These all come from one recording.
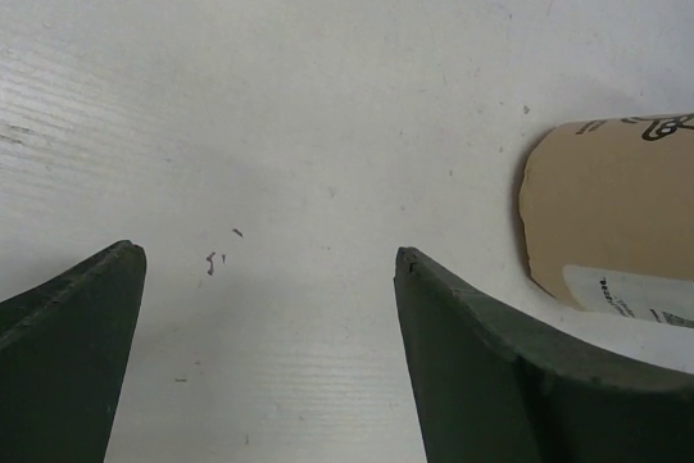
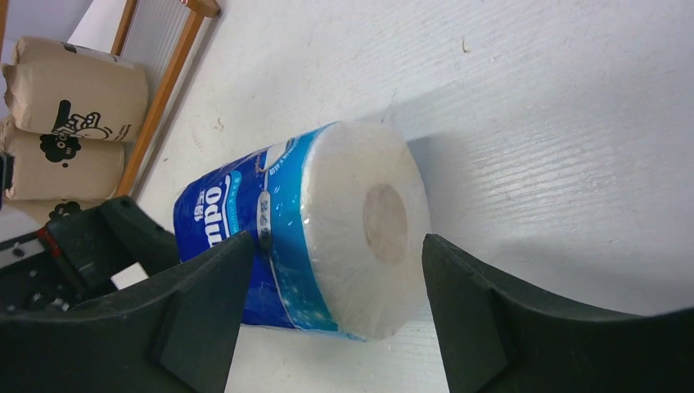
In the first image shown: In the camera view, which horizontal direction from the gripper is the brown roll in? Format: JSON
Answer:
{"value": "right"}
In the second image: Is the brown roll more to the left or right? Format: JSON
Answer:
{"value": "left"}
